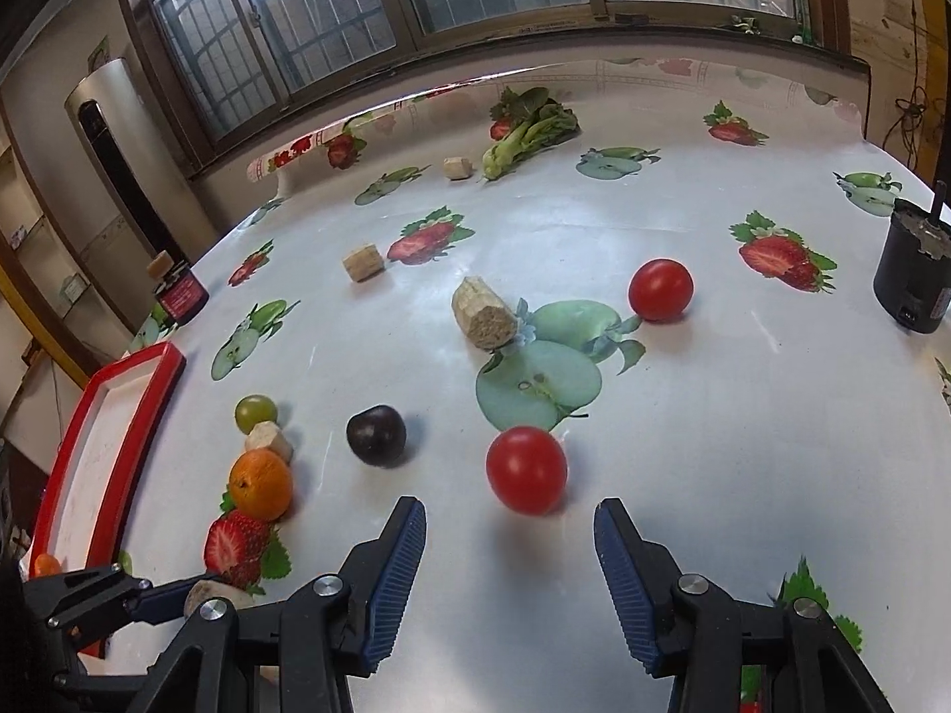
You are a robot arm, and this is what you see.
Q: If the orange at (259, 479) were slid sideways to the farther side edge of the photo, which edge would it reach, right or left?
A: right
Q: If a vertical line swept across the image from right to left, which would it hit last: the red tomato at (524, 458) or the orange at (259, 479)?
A: the orange
